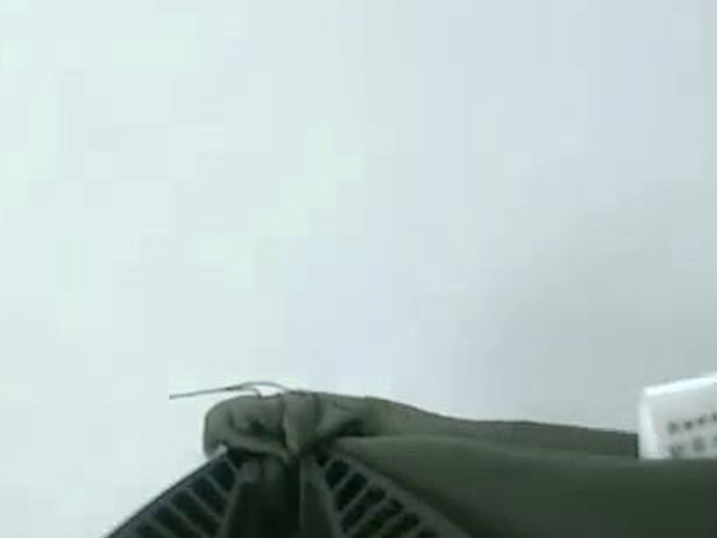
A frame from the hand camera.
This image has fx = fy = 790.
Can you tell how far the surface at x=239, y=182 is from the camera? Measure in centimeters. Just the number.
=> 45.6
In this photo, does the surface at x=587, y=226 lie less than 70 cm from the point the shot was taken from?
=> Yes.
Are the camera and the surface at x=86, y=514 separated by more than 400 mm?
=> Yes.
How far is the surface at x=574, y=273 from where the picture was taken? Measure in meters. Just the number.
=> 0.506
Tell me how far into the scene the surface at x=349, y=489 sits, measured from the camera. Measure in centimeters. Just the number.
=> 11.7
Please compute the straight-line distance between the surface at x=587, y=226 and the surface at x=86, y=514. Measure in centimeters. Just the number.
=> 40.3
